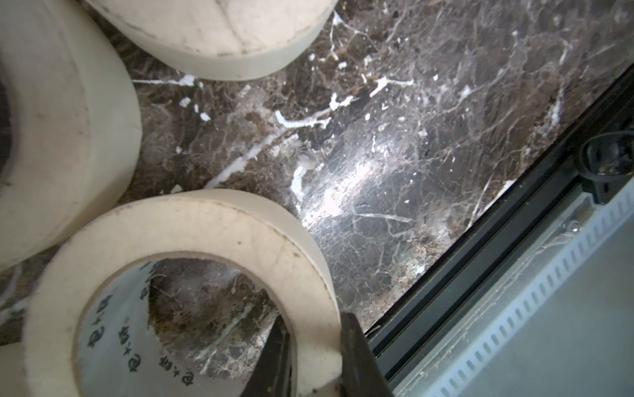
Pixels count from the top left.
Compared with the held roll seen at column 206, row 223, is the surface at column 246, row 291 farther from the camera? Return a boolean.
true
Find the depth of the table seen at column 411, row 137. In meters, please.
0.149 meters
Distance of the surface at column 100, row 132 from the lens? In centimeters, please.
7.9 centimeters
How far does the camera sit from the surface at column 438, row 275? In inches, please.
7.1 inches
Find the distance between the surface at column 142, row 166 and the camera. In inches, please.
4.4 inches
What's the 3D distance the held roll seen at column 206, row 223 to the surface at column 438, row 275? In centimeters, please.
18.0 centimeters
